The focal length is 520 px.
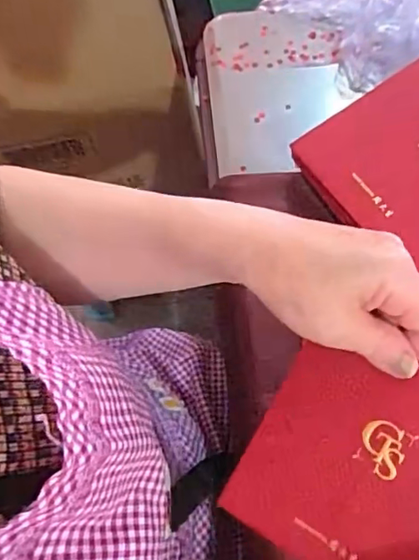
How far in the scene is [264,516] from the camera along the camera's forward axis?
300 millimetres

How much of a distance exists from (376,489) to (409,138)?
0.808 ft

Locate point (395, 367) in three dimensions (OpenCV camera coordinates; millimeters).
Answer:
(99, 47, 262)

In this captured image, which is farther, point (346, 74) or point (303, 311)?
point (346, 74)

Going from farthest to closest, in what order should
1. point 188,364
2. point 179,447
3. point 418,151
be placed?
point 188,364
point 179,447
point 418,151

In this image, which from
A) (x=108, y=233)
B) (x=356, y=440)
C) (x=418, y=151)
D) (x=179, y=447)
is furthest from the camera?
(x=179, y=447)

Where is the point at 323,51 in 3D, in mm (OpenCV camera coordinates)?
(105, -200, 481)

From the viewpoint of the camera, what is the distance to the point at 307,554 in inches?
11.24

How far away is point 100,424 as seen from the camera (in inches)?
9.03

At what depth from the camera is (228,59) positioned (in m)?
0.491

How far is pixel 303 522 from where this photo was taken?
11.38 inches

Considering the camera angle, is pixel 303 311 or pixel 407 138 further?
pixel 407 138

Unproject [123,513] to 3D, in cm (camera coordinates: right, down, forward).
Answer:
(-4.3, 12.1, 26.8)

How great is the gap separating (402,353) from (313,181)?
16.5 cm

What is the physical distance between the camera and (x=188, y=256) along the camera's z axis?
288 millimetres

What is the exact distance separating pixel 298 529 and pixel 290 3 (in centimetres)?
45.9

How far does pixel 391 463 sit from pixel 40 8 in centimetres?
52.6

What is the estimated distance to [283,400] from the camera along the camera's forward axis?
300 mm

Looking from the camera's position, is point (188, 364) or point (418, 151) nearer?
point (418, 151)

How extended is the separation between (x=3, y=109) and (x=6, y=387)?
49.6 cm

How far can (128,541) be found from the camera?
0.860ft

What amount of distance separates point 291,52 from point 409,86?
135 millimetres

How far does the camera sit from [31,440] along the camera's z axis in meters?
0.237
